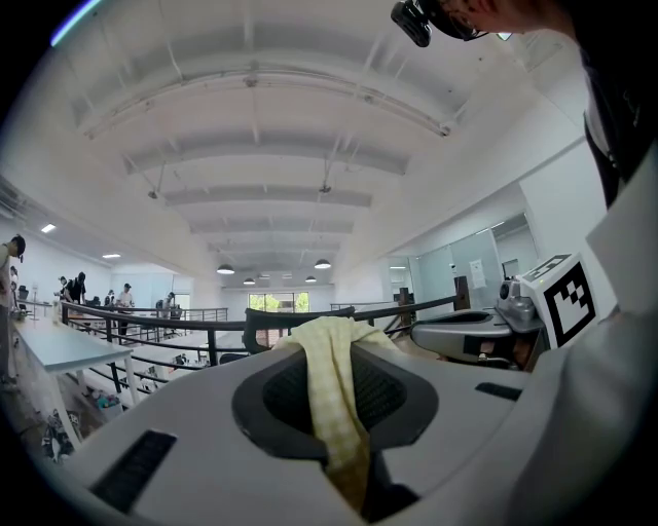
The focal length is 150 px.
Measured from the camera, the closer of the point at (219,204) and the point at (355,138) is the point at (355,138).
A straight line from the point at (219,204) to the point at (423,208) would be 4.31 metres long.
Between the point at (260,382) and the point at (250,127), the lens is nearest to the point at (260,382).
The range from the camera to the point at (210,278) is 4.61 metres.
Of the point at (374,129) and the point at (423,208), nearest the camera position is the point at (374,129).
